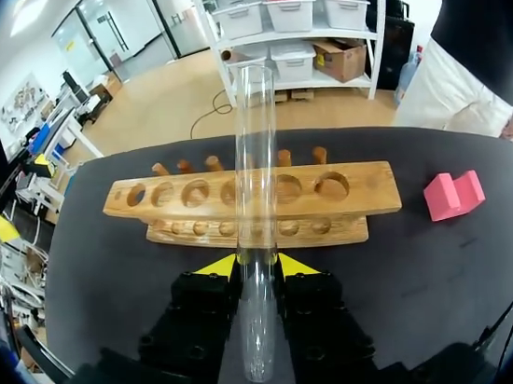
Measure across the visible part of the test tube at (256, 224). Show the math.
True size: about 1.9 cm
Opposite edges: (237, 224), (275, 224)
Size in pixels = 275 - 237 = 38 px
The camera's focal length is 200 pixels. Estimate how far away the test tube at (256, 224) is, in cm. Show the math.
Depth = focal length * true size / size in pixels = 200 * 1.9 / 38 = 10.0 cm
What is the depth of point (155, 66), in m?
2.74
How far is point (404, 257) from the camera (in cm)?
15.2
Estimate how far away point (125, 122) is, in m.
1.91
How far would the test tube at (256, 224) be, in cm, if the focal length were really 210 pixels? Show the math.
Depth = focal length * true size / size in pixels = 210 * 1.9 / 38 = 10.5 cm
